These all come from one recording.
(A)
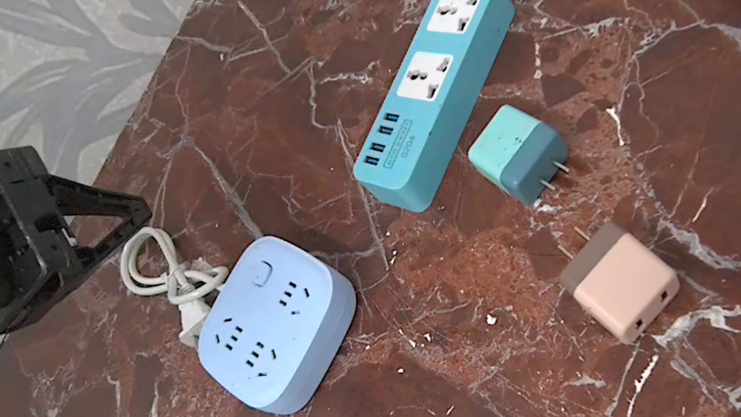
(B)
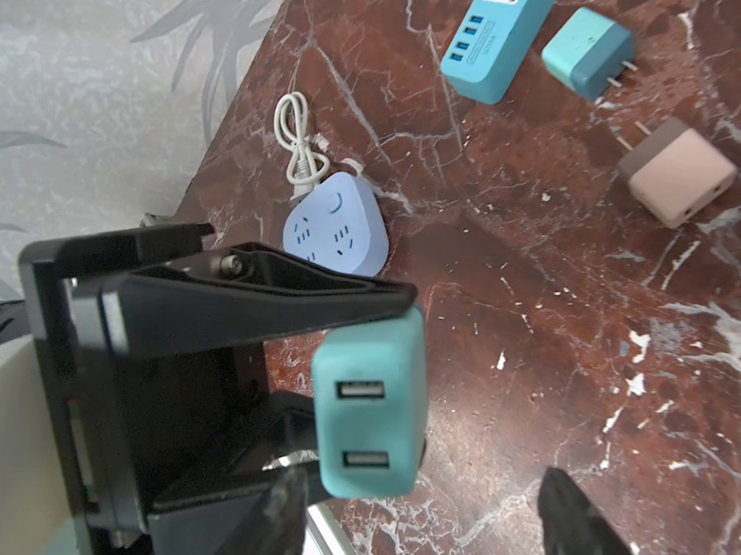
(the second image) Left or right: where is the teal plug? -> right
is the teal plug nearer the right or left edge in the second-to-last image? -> right
